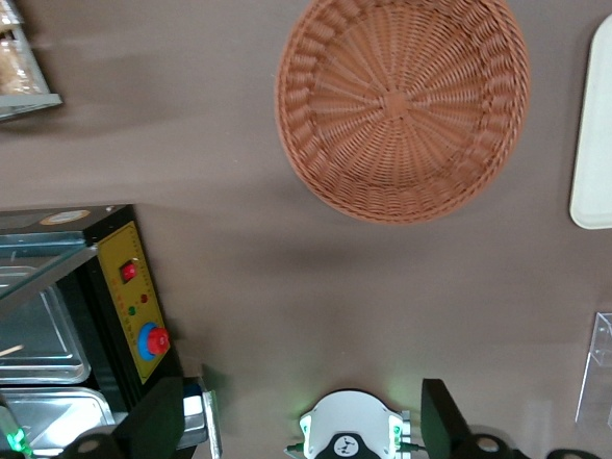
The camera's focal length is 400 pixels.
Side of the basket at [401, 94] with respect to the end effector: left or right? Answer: right
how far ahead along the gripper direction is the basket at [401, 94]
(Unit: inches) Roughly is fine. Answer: 15
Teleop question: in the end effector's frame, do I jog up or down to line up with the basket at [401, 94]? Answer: up
